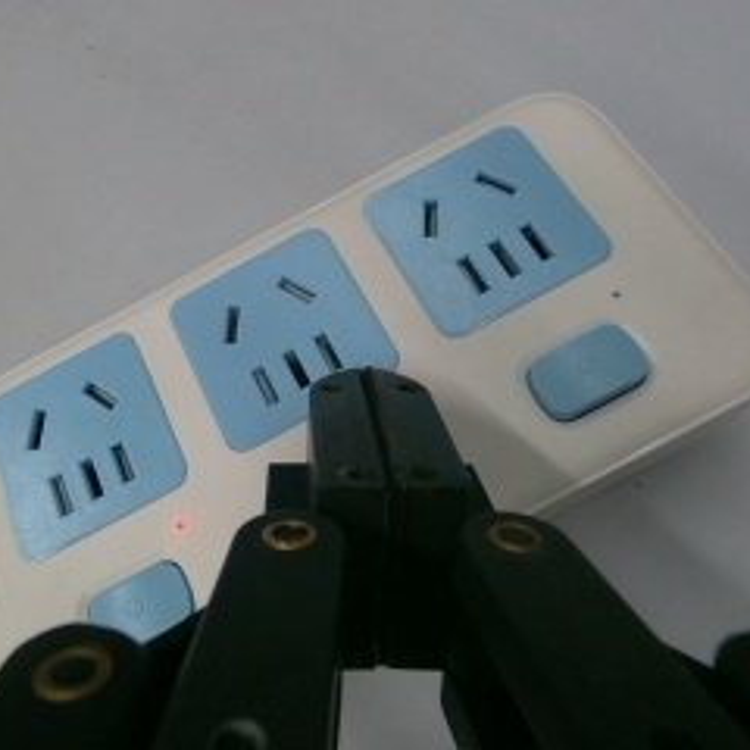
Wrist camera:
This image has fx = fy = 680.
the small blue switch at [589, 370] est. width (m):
0.011
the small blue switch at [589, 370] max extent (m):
0.018
